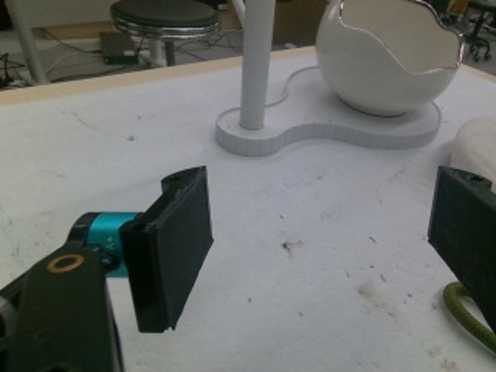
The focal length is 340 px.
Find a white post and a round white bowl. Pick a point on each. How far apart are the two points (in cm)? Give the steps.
White post: at (258, 27), depth ≈ 22.9 cm
Round white bowl: at (368, 56), depth ≈ 27.4 cm
Gap in the image plane ≈ 8.5 cm
Depth gap = 27.4 − 22.9 = 4.5 cm
Distance = √(gap in the image plane² + depth gap²) = √(8.5² + 4.5²) = 9.6 cm
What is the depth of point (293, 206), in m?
0.229
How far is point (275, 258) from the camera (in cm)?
19.3
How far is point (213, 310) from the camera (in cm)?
16.2
